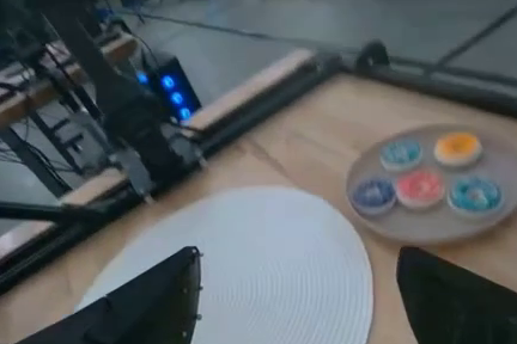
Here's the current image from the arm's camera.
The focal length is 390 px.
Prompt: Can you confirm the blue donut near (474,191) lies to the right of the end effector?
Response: Yes.

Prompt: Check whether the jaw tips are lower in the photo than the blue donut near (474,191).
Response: Yes.

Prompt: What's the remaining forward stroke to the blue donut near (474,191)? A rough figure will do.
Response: Looks like 28 centimetres.

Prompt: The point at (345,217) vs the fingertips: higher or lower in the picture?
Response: In the picture, the point at (345,217) appears higher than the fingertips.

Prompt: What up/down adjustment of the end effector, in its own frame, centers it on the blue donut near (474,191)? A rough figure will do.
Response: The gripper should go 7 centimetres down.

